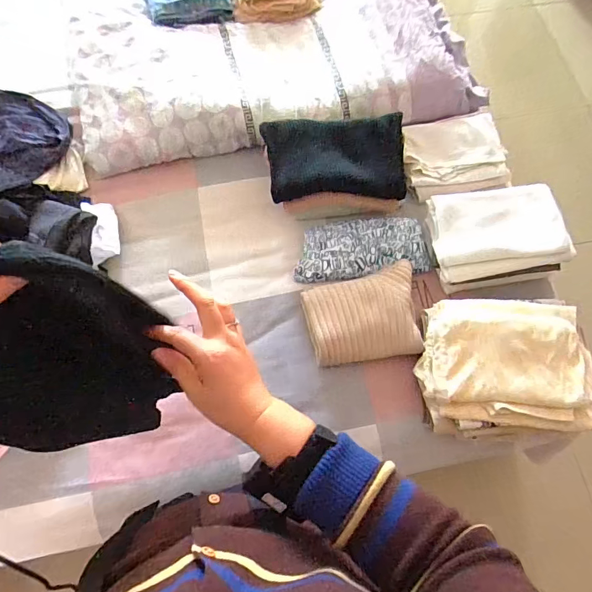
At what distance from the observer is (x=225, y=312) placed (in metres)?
0.42

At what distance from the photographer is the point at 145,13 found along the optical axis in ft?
3.40

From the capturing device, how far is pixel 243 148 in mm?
1023

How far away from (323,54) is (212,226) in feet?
1.59

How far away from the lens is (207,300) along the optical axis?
0.42 meters

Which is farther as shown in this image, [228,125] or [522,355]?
[228,125]

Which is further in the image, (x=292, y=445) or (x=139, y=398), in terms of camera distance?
(x=139, y=398)

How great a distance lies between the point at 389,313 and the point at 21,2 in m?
1.23

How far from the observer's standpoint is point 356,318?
854 millimetres

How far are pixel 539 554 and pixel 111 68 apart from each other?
5.724 feet

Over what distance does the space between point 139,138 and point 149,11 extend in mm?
331

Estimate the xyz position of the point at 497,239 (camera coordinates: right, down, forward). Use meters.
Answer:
(0.403, -0.114, 0.862)

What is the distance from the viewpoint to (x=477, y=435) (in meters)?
0.80

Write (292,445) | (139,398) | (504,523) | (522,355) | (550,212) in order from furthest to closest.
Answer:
(504,523)
(550,212)
(522,355)
(139,398)
(292,445)

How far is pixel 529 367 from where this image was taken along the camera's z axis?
2.536 ft

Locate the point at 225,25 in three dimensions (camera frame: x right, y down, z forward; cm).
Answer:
(-17.1, -65.7, 104.3)

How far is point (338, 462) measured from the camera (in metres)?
0.38

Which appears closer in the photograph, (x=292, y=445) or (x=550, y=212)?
(x=292, y=445)

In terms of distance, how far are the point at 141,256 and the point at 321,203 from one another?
0.41m

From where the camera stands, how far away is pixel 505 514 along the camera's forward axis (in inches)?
50.03

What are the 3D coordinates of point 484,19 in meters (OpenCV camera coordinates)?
(0.995, -1.459, 2.271)

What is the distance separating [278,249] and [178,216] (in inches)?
9.68

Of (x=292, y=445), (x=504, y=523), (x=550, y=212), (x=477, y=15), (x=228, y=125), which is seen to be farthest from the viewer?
(x=477, y=15)
